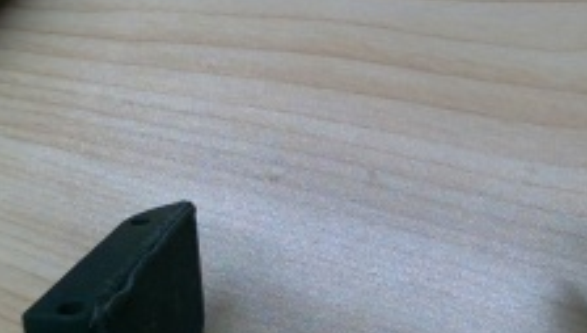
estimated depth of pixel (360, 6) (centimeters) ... 15
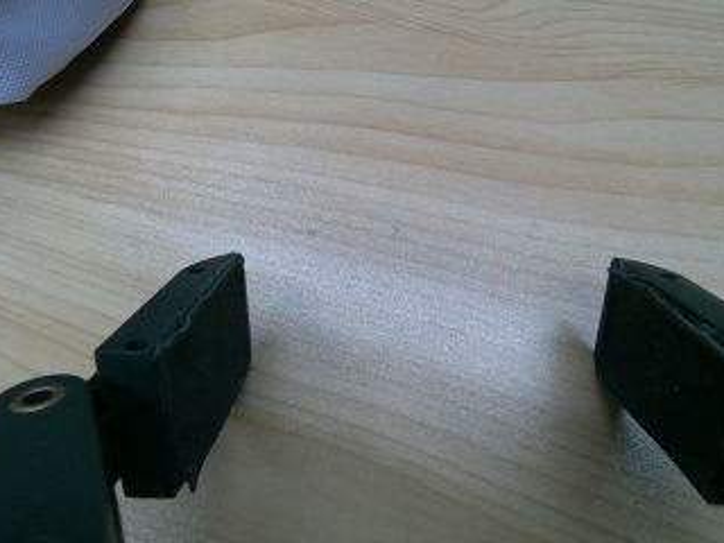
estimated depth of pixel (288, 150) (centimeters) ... 13
